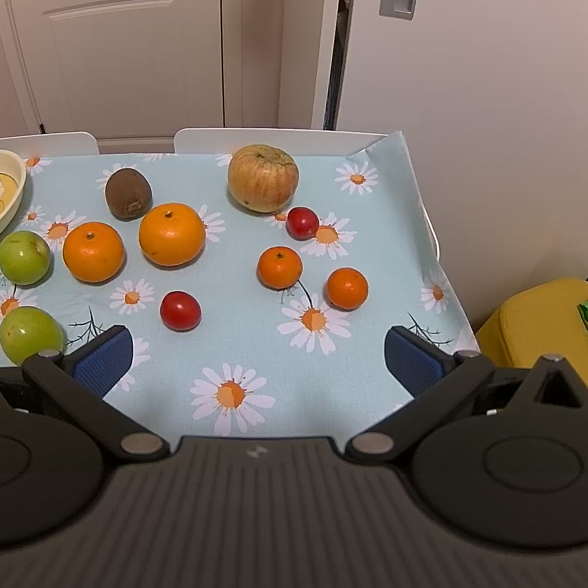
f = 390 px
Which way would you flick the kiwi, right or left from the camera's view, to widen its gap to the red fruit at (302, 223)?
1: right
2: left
2
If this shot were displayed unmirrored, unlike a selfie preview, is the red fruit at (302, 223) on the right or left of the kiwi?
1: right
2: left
1
